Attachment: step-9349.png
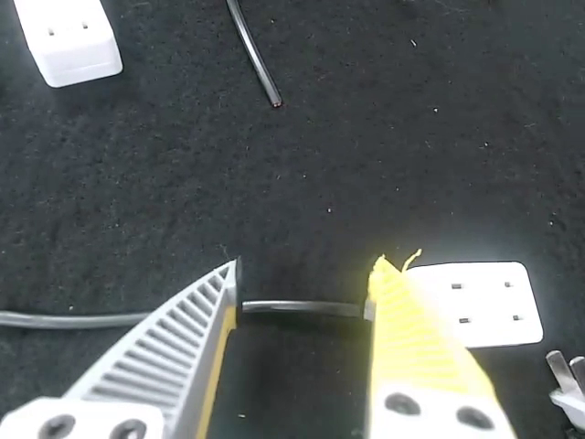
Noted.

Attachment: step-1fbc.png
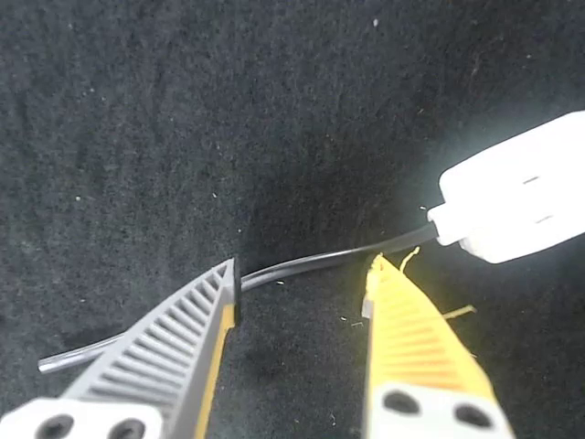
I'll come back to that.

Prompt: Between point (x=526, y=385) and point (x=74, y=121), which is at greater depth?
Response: point (x=526, y=385)

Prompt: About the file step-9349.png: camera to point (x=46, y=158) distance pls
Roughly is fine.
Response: 159 mm

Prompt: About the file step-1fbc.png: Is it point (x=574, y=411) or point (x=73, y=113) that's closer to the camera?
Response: point (x=73, y=113)

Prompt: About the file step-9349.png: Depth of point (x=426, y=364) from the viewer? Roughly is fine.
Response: 88 mm

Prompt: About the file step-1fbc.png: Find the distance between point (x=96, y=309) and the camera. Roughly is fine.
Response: 135 mm

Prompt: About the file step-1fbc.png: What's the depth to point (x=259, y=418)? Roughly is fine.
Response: 149 mm

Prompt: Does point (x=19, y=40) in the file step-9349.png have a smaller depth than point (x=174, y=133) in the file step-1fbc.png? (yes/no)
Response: no

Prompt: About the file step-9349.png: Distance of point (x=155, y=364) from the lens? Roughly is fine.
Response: 84 mm

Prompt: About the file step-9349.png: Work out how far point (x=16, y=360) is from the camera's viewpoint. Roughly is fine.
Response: 132 mm

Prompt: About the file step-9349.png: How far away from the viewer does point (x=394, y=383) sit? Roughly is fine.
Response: 81 mm

